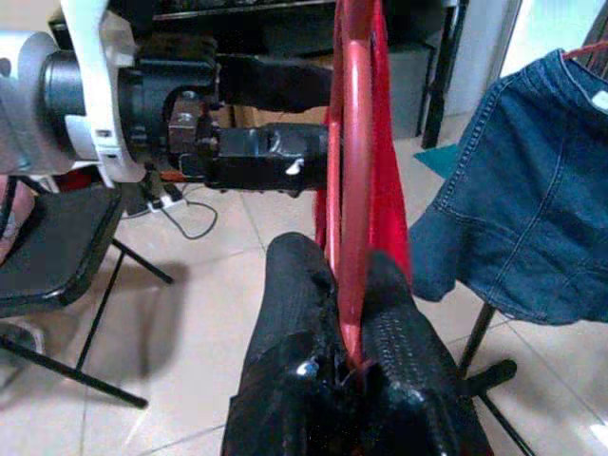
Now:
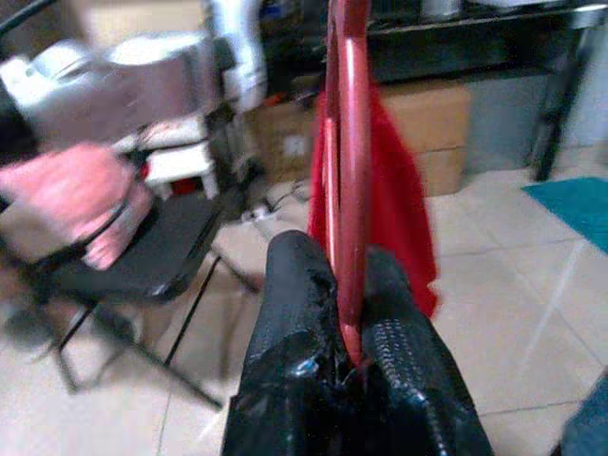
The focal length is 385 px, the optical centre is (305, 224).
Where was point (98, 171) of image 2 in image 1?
out of view
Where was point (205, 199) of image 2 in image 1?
[102, 189]
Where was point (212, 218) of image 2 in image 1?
[109, 211]
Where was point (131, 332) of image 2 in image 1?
[32, 341]
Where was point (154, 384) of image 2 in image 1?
[65, 394]
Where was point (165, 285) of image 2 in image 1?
[63, 286]
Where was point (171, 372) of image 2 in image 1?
[84, 378]
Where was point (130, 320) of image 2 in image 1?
[28, 328]
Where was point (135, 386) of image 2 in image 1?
[42, 401]
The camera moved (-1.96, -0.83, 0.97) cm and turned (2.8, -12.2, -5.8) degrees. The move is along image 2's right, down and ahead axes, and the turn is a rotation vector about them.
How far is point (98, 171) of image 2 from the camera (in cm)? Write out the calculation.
In image 1: out of view, so can't triangulate
Depth ≈ 81.7 cm
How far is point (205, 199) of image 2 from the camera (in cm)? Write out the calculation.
In image 1: (102, 189)
Lens distortion: small
Corrected for the turn = (102, 189) rotated by (-2.8, 12.2, 5.8) degrees = (201, 195)
Disparity in x = 201 - 205 = -4 px, too small to triangulate
Depth ≈ 101.7 cm
